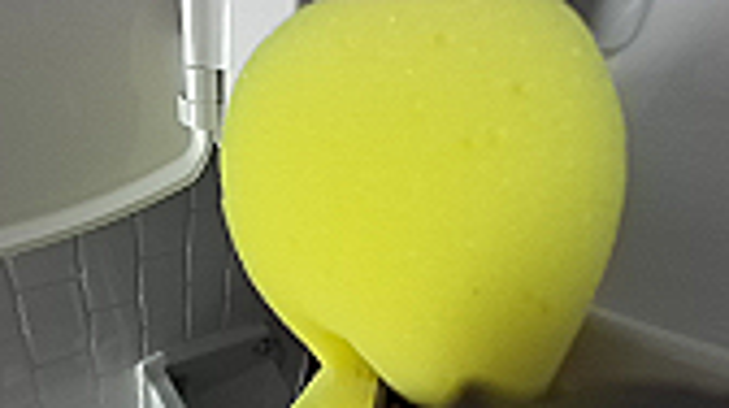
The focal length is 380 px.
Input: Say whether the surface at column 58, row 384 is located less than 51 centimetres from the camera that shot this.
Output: No.
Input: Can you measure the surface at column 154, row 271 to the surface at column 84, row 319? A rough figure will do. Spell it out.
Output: Thirteen centimetres.
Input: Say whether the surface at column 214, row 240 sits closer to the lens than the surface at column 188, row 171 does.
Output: No.
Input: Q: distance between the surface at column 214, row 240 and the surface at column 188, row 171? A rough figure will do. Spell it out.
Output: Forty-nine centimetres.
